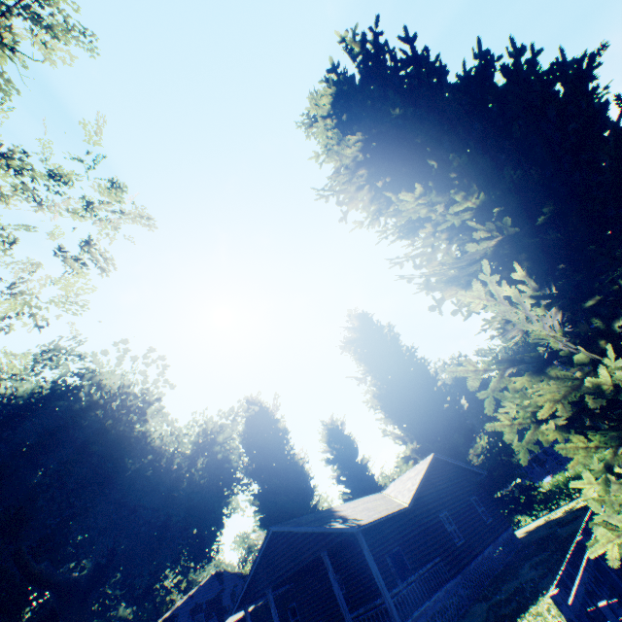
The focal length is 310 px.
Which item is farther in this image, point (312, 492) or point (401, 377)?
point (401, 377)

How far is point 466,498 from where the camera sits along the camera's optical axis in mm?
21328

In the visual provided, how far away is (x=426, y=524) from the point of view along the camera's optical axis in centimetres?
1692

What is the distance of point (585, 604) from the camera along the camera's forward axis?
215 inches

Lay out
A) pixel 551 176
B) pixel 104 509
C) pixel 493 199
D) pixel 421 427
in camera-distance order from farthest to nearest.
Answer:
pixel 421 427
pixel 104 509
pixel 493 199
pixel 551 176

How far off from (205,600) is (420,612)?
3508 cm

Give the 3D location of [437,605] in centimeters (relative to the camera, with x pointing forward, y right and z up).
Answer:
(1367, 558, -1297)

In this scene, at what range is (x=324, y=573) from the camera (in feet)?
66.6

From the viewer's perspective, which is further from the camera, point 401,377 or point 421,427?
point 401,377

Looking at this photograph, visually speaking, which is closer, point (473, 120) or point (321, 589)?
point (473, 120)

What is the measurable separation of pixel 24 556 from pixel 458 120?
35396mm

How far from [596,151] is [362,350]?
30.9 m

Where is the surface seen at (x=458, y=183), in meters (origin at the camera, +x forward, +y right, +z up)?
(6.35, 3.01, 2.61)

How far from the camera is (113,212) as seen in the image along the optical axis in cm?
908

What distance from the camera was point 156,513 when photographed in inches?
1121

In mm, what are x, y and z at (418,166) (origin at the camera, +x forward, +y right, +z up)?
(7770, 2683, 3606)

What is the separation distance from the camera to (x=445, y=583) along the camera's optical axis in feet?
48.8

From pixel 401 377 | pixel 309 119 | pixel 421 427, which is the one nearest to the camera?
pixel 309 119

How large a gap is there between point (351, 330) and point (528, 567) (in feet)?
79.6

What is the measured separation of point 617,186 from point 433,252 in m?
4.19

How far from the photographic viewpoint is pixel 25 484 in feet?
69.4

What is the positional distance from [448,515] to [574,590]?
15.5 m

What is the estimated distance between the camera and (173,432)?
27016 millimetres
